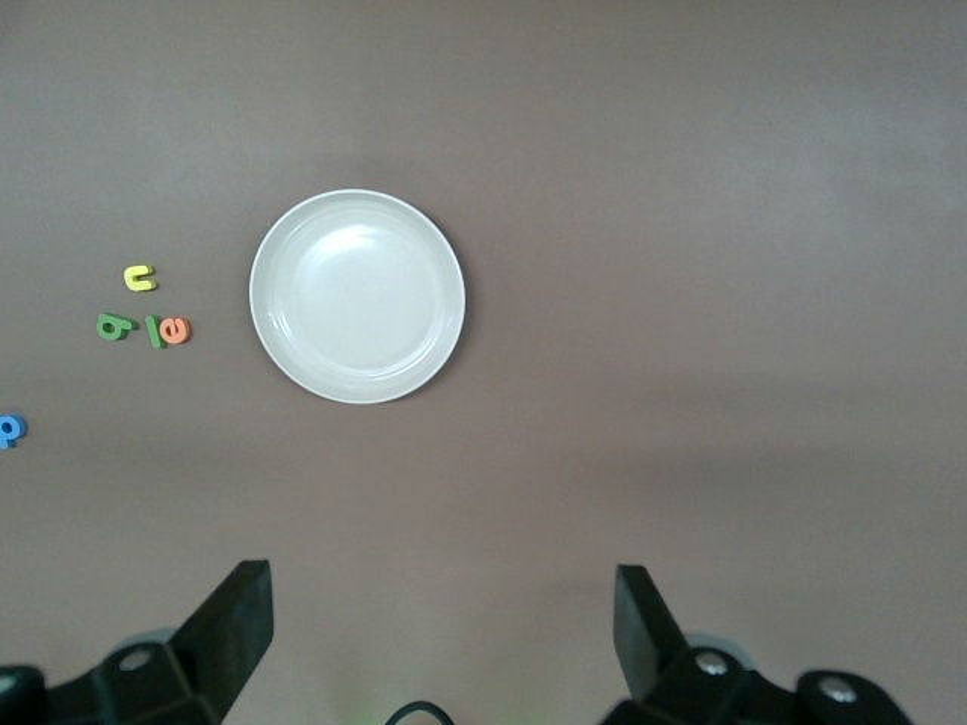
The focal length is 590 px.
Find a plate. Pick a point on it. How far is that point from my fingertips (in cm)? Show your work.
Where the fingertips would meet: pixel (448, 577), depth ≈ 16.4 cm
Plate: pixel (357, 298), depth ≈ 56.1 cm
Ahead = object depth − fingertip depth = 56.1 − 16.4 = 39.7 cm
Right of the fingertips ≈ -11.4 cm
Down from the fingertips ≈ -12.4 cm
Straight-line distance = √(ahead² + right² + down²) = √(39.7² + (-11.4)² + (-12.4)²) = 43.1 cm
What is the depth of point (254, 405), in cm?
58.6
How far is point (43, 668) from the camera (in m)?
0.644
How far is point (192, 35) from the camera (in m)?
0.518
